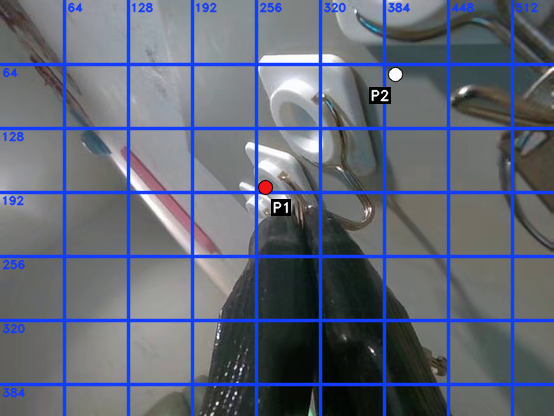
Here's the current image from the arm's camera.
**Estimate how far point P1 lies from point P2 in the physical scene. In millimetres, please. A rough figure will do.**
108 mm

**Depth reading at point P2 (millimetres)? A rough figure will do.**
84 mm

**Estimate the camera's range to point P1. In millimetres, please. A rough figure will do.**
184 mm

